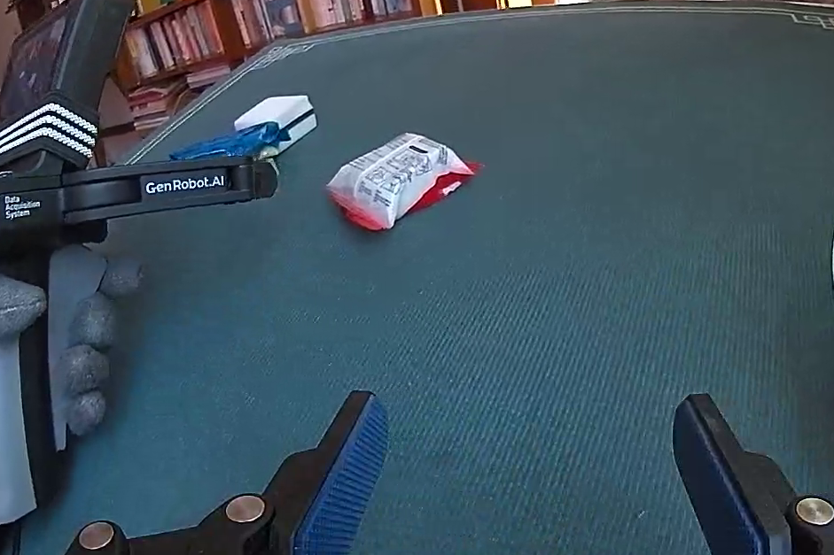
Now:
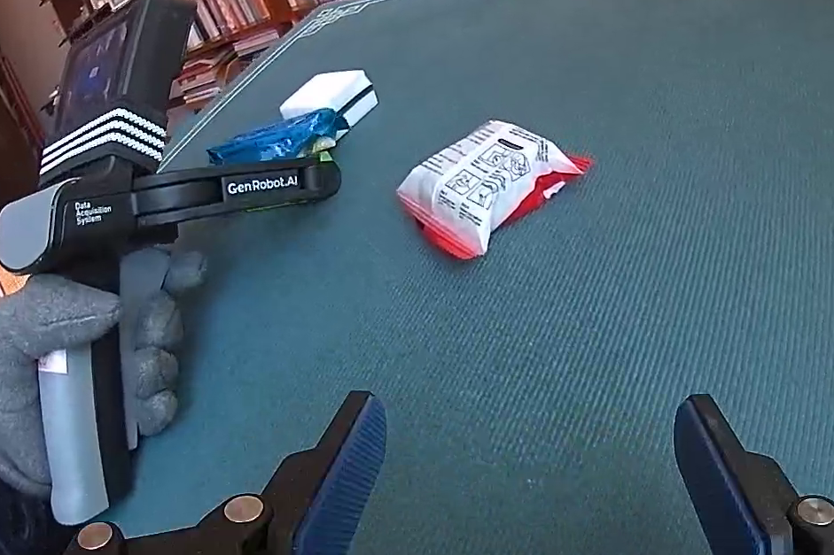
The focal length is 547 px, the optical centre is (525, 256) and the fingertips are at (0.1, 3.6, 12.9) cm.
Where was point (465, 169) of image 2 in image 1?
[381, 167]
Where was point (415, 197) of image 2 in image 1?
[340, 189]
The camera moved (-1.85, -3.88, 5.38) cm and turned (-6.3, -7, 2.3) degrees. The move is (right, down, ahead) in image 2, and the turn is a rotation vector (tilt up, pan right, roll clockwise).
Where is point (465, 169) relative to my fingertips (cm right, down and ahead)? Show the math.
Match in image 1: (381, 167)
Lens distortion: small
Corrected for the turn = (381, 167) rotated by (6.3, 7, -2.3) degrees = (443, 111)
Shift in y = 111 - 169 = -58 px
Pixels from centre = 111 - 256 = -145 px
Depth = (focal length * move down - pixels from centre * move ahead) / shift = (547 * (-3.88) - (-145) * 5.38) / (-58) = (-2122.36 - (-780.1)) / (-58) = -1342.26 / (-58) = 23.1 cm
Right of the camera = (x - centre x) * depth / focal length = (465 - 525) * 23.1 / 547 = -2.5 cm
Down from the camera = (y - centre y) * depth / focal length = (169 - 256) * 23.1 / 547 = -3.7 cm
From the fingertips = (right, down, depth) - fingertips = (-2.5, -3.7, 23.1) - (0.1, 3.6, 12.9) = (-2.6, -7.3, 10.2) cm
Between the fingers? no
